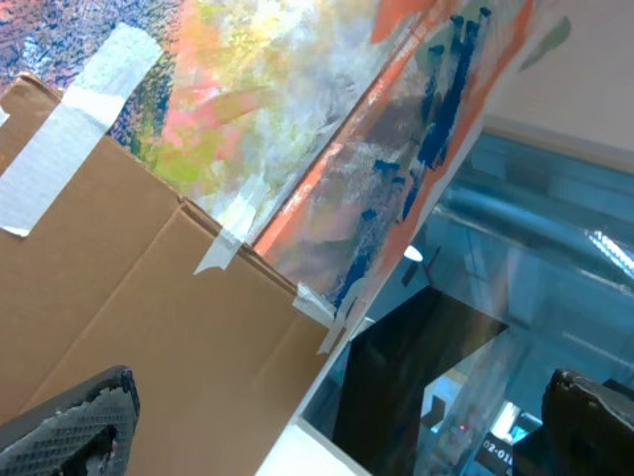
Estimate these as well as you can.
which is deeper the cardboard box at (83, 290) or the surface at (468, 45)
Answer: The more distant is the surface at (468, 45).
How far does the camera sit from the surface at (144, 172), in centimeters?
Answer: Somewhere near 50.3 cm.
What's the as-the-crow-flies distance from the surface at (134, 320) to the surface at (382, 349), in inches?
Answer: I get 24.1 in.
